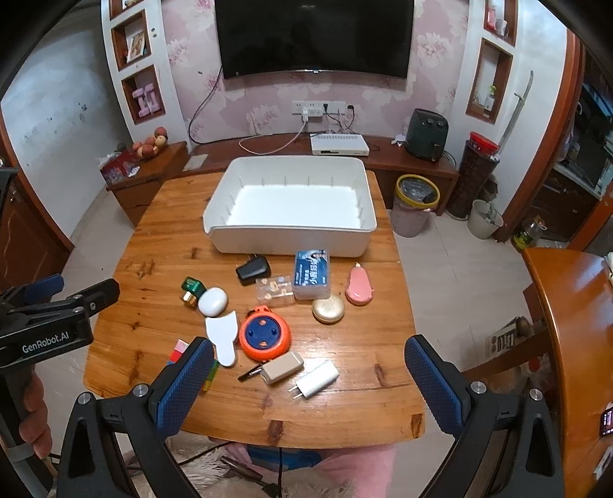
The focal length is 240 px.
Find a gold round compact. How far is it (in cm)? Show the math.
Position in the image: (328, 310)
Edges: (313, 315), (344, 304)
Size in the image = √((344 − 313)² + (315 − 304)²) = 33 px
Physical size ≈ 5.1 cm
Distance = focal length × physical size / size in the image = 240 × 5.1 / 33 = 37.1 cm
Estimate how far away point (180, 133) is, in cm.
119.3
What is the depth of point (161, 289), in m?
0.40
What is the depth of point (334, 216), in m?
0.51
